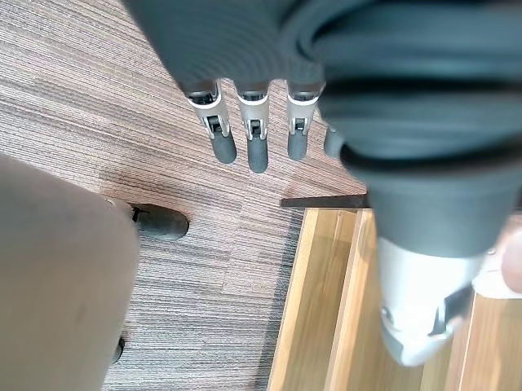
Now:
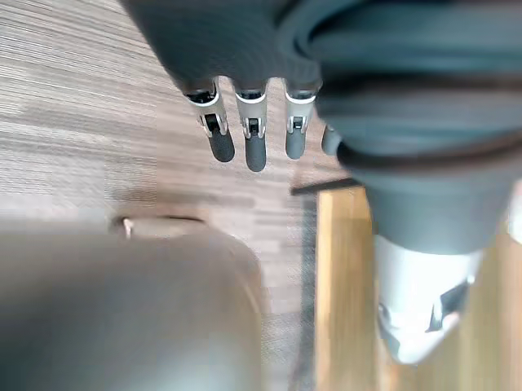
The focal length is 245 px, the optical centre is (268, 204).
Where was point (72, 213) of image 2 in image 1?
hidden
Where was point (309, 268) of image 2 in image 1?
[284, 282]
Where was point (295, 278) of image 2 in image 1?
[268, 290]
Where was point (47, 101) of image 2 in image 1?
[60, 77]
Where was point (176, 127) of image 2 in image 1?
[176, 121]
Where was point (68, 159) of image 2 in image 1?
[66, 133]
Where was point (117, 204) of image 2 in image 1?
[103, 184]
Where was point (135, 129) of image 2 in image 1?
[136, 116]
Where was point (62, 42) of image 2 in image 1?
[83, 26]
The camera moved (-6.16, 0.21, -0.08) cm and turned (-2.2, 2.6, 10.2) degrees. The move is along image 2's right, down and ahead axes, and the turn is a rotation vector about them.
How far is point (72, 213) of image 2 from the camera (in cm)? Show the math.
Same point in image 1: hidden, so can't triangulate
Depth by eye ≈ 44.7 cm
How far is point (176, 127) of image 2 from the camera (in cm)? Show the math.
Same point in image 1: (176, 121)
Lens distortion: small
Corrected for the turn = (176, 121) rotated by (2.2, -2.6, -10.2) degrees = (147, 128)
Shift in x = 147 − 176 = -29 px
Pixels from centre = 147 − 268 = -121 px
Depth = (focal length × move right − pixels from centre × move ahead) / shift = (245 × (-6.16) − (-121) × (-0.08)) / (-29) = (-1509.2 − 9.68) / (-29) = -1518.88 / (-29) = 52.4 cm
